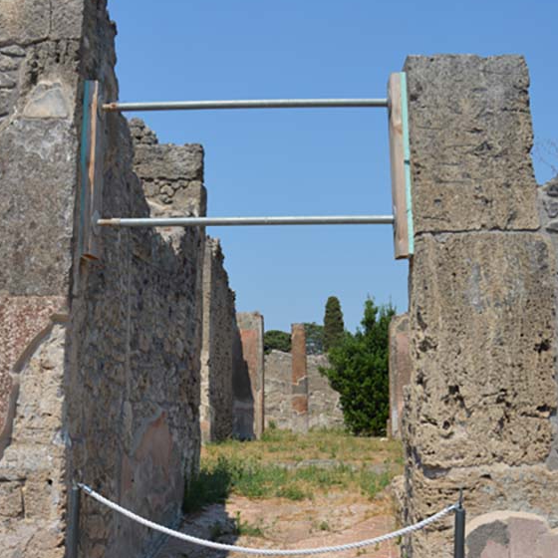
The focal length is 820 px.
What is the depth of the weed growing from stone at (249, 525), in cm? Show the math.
Opposite edges: (230, 523), (263, 523)
Real span: about 24.8 cm
Span in the image = 263 - 230 = 33 px
Distance = focal length * real span / span in the image = 820 * 24.8 / 33 = 616.2 cm
